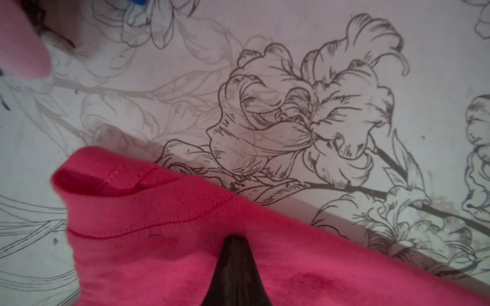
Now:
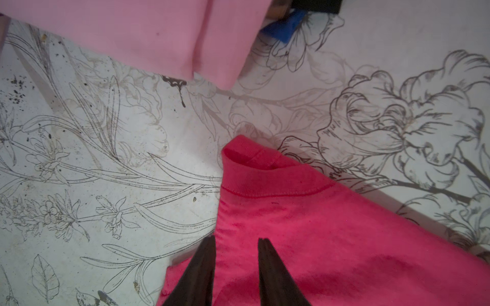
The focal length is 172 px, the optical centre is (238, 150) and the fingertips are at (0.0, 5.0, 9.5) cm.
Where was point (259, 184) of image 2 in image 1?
[120, 216]
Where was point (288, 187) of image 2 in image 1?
[167, 213]
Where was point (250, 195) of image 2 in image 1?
[109, 234]
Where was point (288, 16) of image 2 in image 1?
out of view
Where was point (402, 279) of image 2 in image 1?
[322, 299]
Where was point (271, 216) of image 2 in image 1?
[154, 252]
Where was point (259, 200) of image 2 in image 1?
[125, 238]
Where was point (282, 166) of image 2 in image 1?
[153, 185]
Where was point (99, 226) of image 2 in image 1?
out of view
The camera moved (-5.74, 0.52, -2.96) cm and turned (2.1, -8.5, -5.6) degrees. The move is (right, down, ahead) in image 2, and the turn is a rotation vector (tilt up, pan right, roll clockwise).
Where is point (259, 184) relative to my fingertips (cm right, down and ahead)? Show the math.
Same point in image 1: (120, 216)
Lens distortion: small
Corrected for the turn = (120, 216) rotated by (-2.1, 8.5, 5.6) degrees = (148, 207)
Disparity in x = 148 - 259 = -111 px
Pixels from centre = 148 - 238 = -90 px
Depth = (focal length · move right - pixels from centre · move ahead) / disparity = (172 · (-5.74) - (-90) · (-2.96)) / (-111) = (-987.28 - 266.4) / (-111) = -1253.68 / (-111) = 11.3 cm
Right of the camera = (x - centre x) · depth / focal length = (259 - 238) · 11.3 / 172 = 1.4 cm
Down from the camera = (y - centre y) · depth / focal length = (184 - 150) · 11.3 / 172 = 2.2 cm
From the fingertips = (right, down, depth) - fingertips = (1.4, 2.2, 11.3) - (0.0, 5.0, 9.5) = (1.4, -2.8, 1.8) cm
Between the fingers? no
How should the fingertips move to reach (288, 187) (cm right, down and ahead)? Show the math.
Same point in image 1: (167, 213)
Lens distortion: small
Corrected for the turn = (167, 213) rotated by (-2.1, 8.5, 5.6) degrees = (189, 211)
Disparity in x = 189 - 288 = -99 px
Pixels from centre = 189 - 238 = -49 px
Depth = (focal length · move right - pixels from centre · move ahead) / disparity = (172 · (-5.74) - (-49) · (-2.96)) / (-99) = (-987.28 - 145.04) / (-99) = -1132.32 / (-99) = 11.4 cm
Right of the camera ≈ 3.3 cm
Down from the camera ≈ 2.3 cm
From the fingertips = (right, down, depth) - fingertips = (3.3, 2.3, 11.4) - (0.0, 5.0, 9.5) = (3.3, -2.7, 1.9) cm
Between the fingers? no
